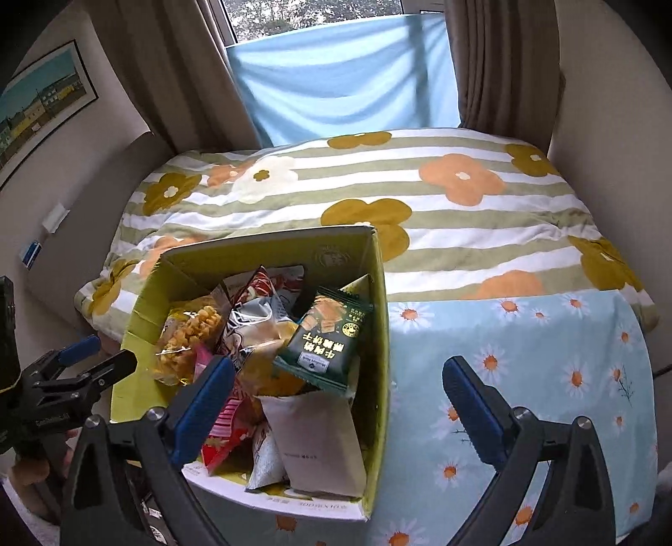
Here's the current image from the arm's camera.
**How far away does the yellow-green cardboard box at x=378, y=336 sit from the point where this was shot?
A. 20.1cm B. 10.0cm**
A

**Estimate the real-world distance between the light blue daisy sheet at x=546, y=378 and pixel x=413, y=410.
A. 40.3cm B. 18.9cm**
B

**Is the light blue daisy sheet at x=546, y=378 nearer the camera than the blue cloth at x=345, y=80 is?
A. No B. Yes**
B

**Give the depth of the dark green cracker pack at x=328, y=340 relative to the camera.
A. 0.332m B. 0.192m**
B

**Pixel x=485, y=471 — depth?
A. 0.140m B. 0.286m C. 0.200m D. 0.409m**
C

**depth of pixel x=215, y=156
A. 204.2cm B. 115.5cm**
B

